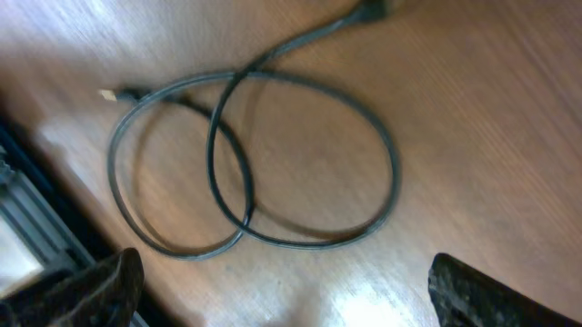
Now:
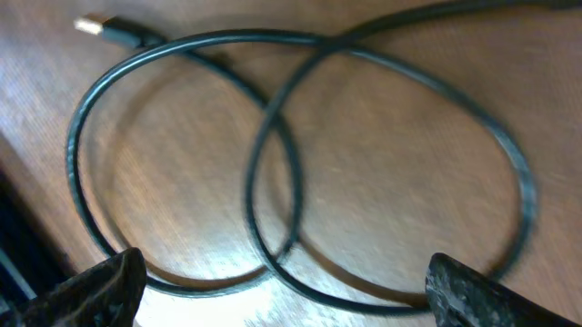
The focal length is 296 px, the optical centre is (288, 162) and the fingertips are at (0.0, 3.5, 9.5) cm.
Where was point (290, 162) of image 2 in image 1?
[237, 153]
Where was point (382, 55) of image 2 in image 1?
[276, 74]
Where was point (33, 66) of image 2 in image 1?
[85, 127]
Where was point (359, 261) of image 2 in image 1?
[299, 214]
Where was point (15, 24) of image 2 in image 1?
[71, 103]
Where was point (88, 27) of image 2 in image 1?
[107, 95]
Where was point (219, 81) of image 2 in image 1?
[186, 111]
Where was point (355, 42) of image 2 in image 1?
[256, 68]
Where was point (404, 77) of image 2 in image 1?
[293, 86]
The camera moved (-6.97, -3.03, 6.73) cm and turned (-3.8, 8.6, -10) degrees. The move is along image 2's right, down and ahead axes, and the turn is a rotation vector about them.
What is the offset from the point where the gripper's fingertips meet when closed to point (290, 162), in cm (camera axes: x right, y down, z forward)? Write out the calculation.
Same point in image 1: (237, 153)
Lens distortion: small
Without the rotation = (237, 153) rotated by (3.8, -8.6, 10) degrees = (194, 120)
Disparity in x = 194 - 290 = -96 px
Pixels from centre = 194 - 288 = -94 px
Depth = (focal length · move right - pixels from centre · move ahead) / disparity = (296 · (-6.97) - (-94) · 6.73) / (-96) = (-2063.12 - (-632.62)) / (-96) = -1430.5 / (-96) = 14.9 cm
Right of the camera = (x - centre x) · depth / focal length = (290 - 288) · 14.9 / 296 = 0.1 cm
Down from the camera = (y - centre y) · depth / focal length = (162 - 162) · 14.9 / 296 = 0.0 cm
From the fingertips = (right, down, depth) - fingertips = (0.1, 0.0, 14.9) - (0.0, 3.5, 9.5) = (0.1, -3.5, 5.4) cm
Between the fingers? no
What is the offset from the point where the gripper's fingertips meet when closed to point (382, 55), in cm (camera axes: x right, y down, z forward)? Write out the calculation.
Same point in image 1: (276, 74)
Lens distortion: small
Without the rotation = (276, 74) rotated by (3.8, -8.6, 10) degrees = (248, 46)
Disparity in x = 248 - 382 = -134 px
Pixels from centre = 248 - 288 = -40 px
Depth = (focal length · move right - pixels from centre · move ahead) / disparity = (296 · (-6.97) - (-40) · 6.73) / (-134) = (-2063.12 - (-269.2)) / (-134) = -1793.92 / (-134) = 13.4 cm
Right of the camera = (x - centre x) · depth / focal length = (382 - 288) · 13.4 / 296 = 4.3 cm
Down from the camera = (y - centre y) · depth / focal length = (55 - 162) · 13.4 / 296 = -4.8 cm
From the fingertips = (right, down, depth) - fingertips = (4.3, -4.8, 13.4) - (0.0, 3.5, 9.5) = (4.3, -8.3, 3.9) cm
Between the fingers? no
